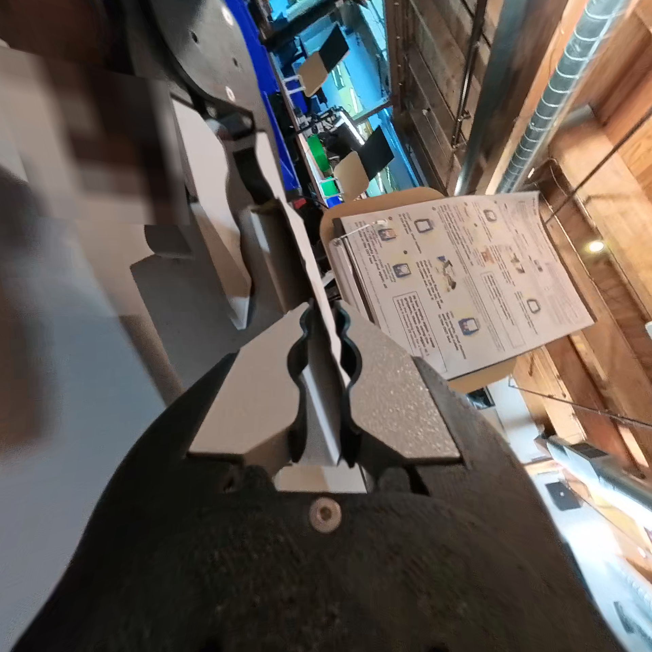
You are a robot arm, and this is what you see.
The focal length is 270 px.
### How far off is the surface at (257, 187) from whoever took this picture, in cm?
Roughly 18.1 cm from the viewpoint.

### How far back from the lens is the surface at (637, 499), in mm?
I'd estimate 3097 mm.

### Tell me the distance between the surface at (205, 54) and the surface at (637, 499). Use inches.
Estimated: 201.0 in.

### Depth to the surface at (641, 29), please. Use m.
Approximately 2.150 m.

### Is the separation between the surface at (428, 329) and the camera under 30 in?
Yep

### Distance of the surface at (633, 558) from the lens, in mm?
Around 4756 mm.

